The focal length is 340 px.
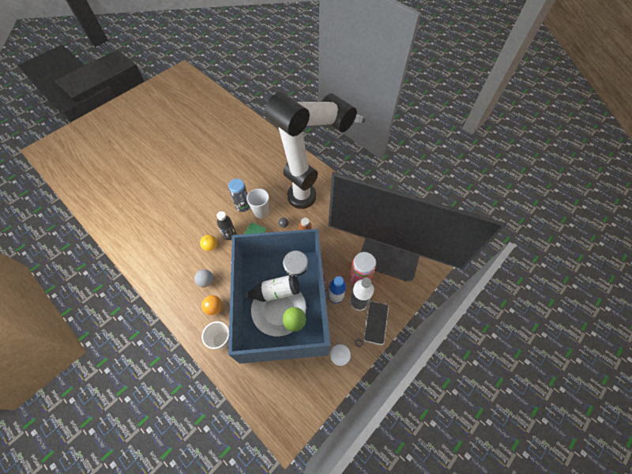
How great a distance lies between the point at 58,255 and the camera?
2.258m

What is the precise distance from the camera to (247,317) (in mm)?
1220

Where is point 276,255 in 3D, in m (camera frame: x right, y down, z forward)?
(-0.153, 0.072, 1.336)

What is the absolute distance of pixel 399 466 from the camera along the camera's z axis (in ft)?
5.619

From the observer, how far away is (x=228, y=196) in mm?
1472

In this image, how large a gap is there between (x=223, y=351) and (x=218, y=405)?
0.873 m

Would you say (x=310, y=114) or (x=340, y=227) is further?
(x=340, y=227)

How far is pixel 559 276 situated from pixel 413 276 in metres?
1.512

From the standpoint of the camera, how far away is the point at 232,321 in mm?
1047

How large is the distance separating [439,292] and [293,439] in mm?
1415

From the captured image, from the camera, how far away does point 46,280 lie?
217.6cm

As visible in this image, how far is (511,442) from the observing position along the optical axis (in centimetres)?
176.5

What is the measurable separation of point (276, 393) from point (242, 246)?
0.511 meters

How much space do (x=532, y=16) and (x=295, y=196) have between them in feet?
6.014

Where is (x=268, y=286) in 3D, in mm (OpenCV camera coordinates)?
(-161, 169, 1172)

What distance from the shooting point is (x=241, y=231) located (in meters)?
1.389

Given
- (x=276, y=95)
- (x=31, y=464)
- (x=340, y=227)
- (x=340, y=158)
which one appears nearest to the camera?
(x=276, y=95)

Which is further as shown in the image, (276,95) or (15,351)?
(15,351)

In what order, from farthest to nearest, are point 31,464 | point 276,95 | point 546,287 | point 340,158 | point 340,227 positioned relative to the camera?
point 340,158 → point 546,287 → point 31,464 → point 340,227 → point 276,95

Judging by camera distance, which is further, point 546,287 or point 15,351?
point 546,287

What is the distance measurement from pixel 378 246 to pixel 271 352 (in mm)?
587

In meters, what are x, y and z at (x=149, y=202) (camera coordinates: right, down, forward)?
(-0.707, -0.146, 1.455)

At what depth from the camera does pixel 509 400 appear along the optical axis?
1.858 metres
